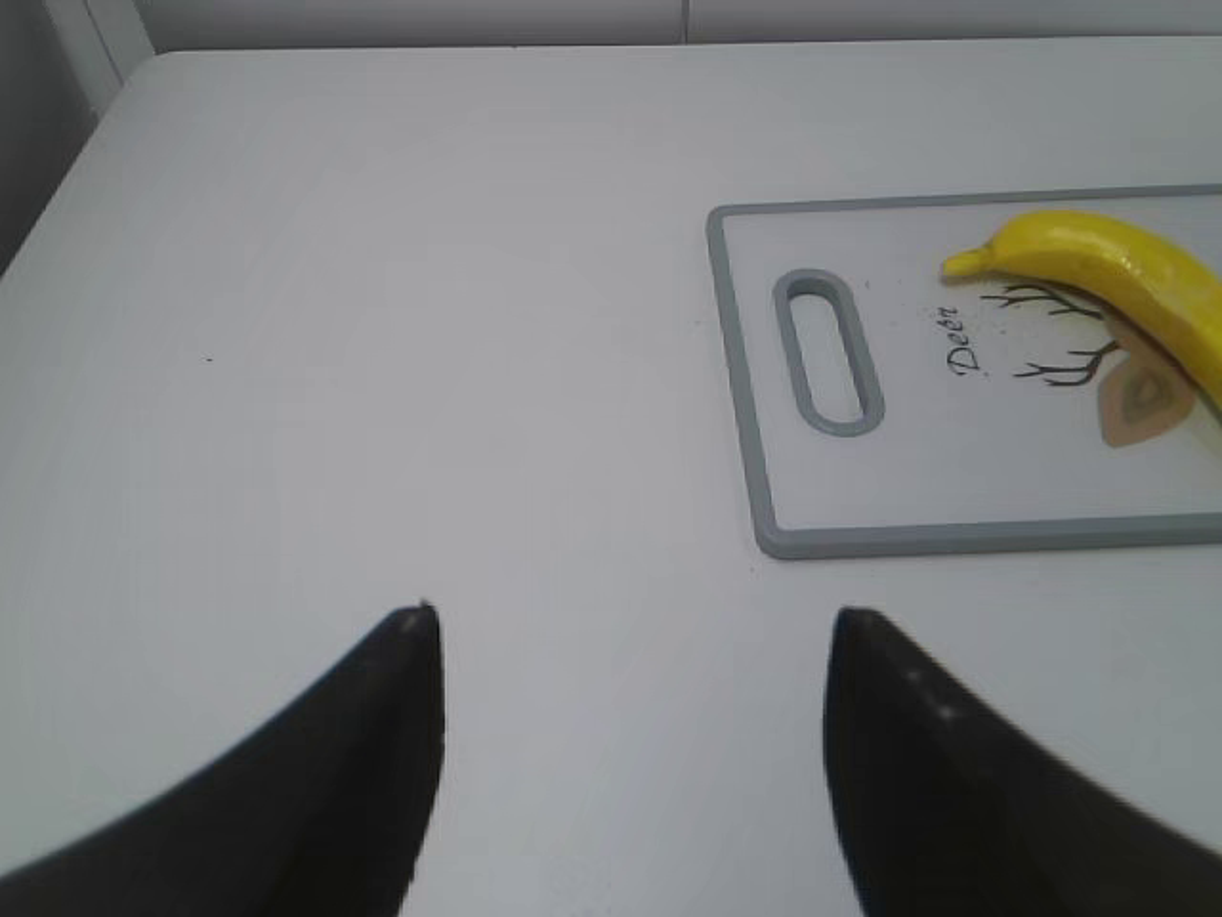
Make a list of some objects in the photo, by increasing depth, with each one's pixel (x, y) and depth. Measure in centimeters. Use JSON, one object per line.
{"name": "white cutting board", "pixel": [967, 453], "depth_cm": 41.1}
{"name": "yellow banana", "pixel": [1165, 291], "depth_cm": 43.3}

